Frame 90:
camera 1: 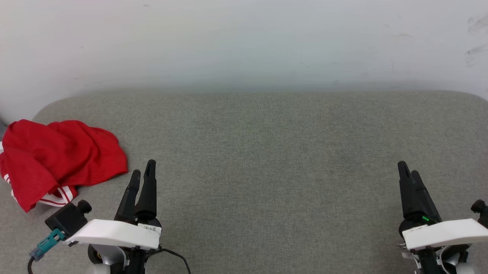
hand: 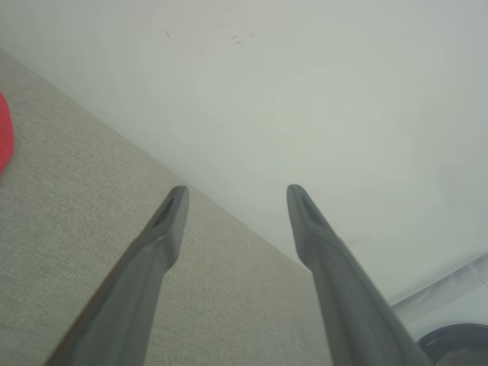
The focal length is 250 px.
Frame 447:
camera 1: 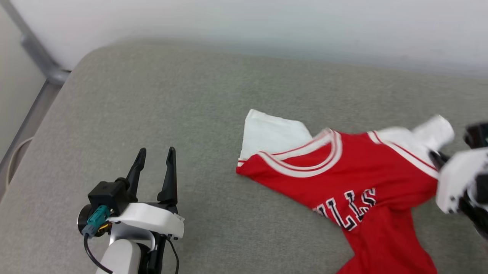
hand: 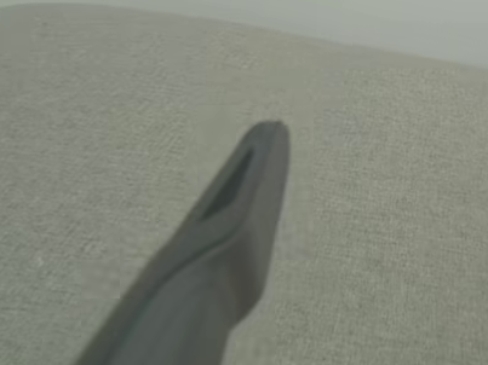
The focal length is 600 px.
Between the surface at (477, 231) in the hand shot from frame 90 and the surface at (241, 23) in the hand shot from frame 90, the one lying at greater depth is the surface at (477, 231) in the hand shot from frame 90.
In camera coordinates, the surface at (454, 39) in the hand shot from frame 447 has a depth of 57.4 cm.
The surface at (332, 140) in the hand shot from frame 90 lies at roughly 65.6 cm from the camera.
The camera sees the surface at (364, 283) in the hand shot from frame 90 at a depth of 6.3 cm.
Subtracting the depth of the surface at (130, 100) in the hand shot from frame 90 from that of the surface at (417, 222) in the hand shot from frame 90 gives 32.5 cm.
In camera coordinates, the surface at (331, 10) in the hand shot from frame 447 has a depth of 60.3 cm.
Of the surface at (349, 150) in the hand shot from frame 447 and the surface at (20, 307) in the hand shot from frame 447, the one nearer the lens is the surface at (20, 307) in the hand shot from frame 447.
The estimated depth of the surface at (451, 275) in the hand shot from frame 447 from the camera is 25.2 cm.
